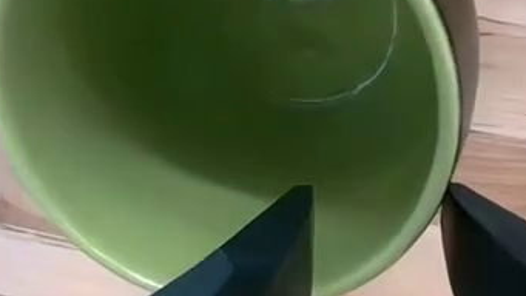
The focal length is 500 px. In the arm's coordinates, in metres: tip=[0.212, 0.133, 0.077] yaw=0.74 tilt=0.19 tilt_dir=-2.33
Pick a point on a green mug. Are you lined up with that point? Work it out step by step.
Green mug: pixel (219, 73)
Spot straight below the gripper: (385, 203)
Offset right in the picture ~ -0.059 m
Offset up in the picture ~ 0.012 m
Picture right, in the arm's axes = (cos(yaw), sin(yaw)) = (cos(0.74), sin(0.74)) = (0.738, 0.674)
Picture up, in the arm's axes = (-sin(yaw), cos(yaw)) = (-0.674, 0.738)
Move = offset right * picture right + offset up * picture up = -0.059 * (0.738, 0.674) + 0.012 * (-0.674, 0.738) = (-0.052, -0.031) m
Target = tip + move = (0.212, 0.133) + (-0.052, -0.031) = (0.160, 0.102) m
Length of the move = sqrt((-0.052)**2 + (-0.031)**2) = 0.061 m
Lined up (within 0.02 m)? 0.061 >= 0.02, so no
